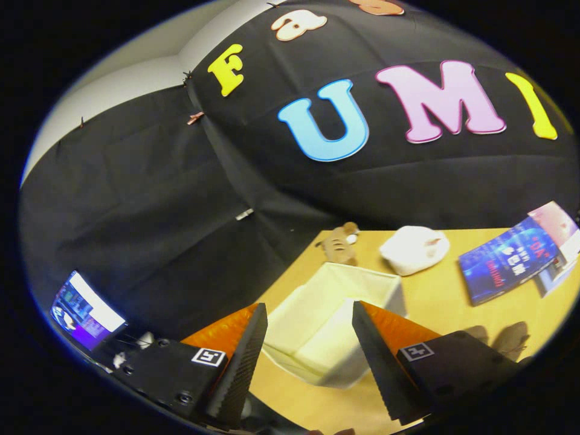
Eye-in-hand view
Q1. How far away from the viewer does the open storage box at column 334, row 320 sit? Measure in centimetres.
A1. about 44.7 centimetres

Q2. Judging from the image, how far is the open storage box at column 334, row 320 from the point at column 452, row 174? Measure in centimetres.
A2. about 63.4 centimetres

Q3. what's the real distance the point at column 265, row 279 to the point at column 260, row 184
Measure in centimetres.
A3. about 63.0 centimetres

